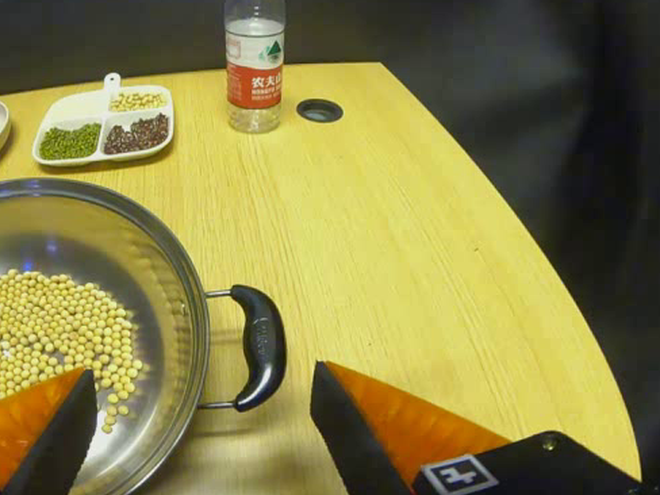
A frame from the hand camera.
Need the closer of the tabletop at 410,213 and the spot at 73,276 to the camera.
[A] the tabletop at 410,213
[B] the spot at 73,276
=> [B] the spot at 73,276
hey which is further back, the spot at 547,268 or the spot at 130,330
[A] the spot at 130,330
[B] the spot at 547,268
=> [B] the spot at 547,268
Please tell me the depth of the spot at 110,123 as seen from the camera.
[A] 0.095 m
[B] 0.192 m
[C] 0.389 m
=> [C] 0.389 m
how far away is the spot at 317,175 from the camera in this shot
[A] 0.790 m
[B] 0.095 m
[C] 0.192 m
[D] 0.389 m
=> [D] 0.389 m
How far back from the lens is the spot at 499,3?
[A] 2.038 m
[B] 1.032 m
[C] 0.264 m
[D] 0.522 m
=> [D] 0.522 m
